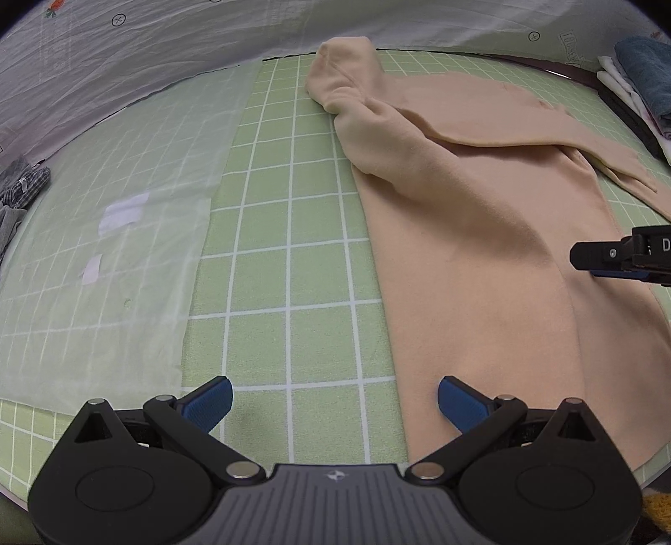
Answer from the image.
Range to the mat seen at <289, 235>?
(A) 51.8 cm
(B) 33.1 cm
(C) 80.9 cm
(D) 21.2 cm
D
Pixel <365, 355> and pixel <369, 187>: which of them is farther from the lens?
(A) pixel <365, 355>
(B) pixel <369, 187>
B
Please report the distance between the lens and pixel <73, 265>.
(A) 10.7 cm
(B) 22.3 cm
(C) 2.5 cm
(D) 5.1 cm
B
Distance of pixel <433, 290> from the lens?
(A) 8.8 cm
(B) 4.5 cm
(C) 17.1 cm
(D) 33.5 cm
C
